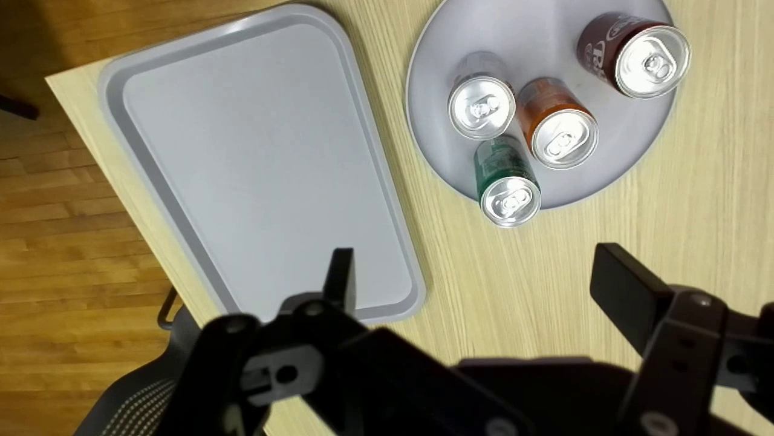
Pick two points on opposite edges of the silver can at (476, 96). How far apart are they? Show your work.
True span ≈ 5.2 cm
Edges: (450, 96), (514, 96)
Span in the image = 514 − 450 = 64 px
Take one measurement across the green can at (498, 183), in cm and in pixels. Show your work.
True span ≈ 5.4 cm
Edges: (478, 191), (533, 172)
Span in the image = √((533 − 478)² + (191 − 172)²) = 58 px
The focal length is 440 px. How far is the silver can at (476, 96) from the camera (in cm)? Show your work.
Depth = focal length × true span ÷ span in the image = 440 × 5.2 ÷ 64 = 35.8 cm
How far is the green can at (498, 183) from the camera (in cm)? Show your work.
Depth = focal length × true span ÷ span in the image = 440 × 5.4 ÷ 58 = 41.0 cm
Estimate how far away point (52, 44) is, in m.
1.244
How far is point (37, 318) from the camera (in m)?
1.820
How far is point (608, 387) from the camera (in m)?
0.086
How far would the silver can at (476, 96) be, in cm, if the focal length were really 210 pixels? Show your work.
Depth = focal length × true span ÷ span in the image = 210 × 5.2 ÷ 64 = 17.1 cm
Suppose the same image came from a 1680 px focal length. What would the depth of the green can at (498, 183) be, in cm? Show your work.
Depth = focal length × true span ÷ span in the image = 1680 × 5.4 ÷ 58 = 156.4 cm
